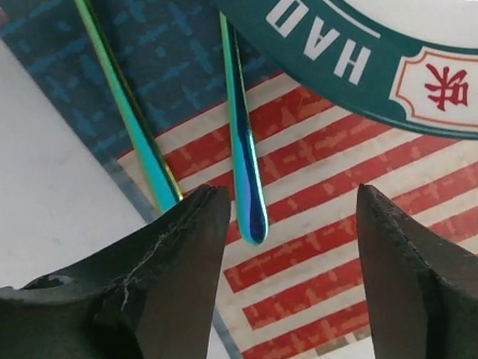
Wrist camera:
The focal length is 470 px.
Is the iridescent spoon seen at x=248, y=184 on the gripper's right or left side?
Left.
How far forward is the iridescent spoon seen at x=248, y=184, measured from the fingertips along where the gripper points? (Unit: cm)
1.8 cm.
